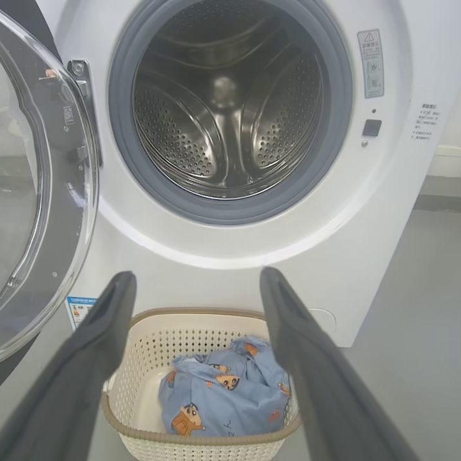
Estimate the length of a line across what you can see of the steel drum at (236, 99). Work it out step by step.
Actual span ≈ 26.2 cm
Edge pixels: (134, 99), (321, 99)
Span in pixels = 321 - 134 = 187 px
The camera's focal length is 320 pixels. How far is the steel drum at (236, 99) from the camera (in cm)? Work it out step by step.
Depth = focal length · actual span / span in pixels = 320 · 26.2 / 187 = 44.8 cm
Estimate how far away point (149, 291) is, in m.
0.575
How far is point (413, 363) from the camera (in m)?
0.641
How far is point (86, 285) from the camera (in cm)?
56.9
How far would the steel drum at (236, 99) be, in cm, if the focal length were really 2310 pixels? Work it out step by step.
Depth = focal length · actual span / span in pixels = 2310 · 26.2 / 187 = 323.6 cm
